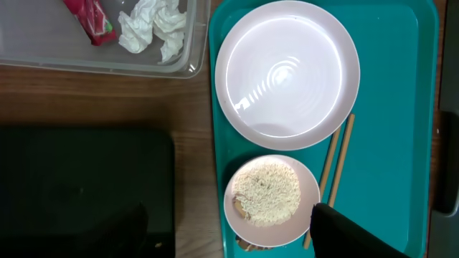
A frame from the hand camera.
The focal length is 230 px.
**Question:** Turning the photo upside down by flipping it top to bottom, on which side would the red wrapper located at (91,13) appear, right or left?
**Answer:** left

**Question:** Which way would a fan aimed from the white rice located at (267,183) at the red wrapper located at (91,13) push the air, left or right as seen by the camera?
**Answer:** left

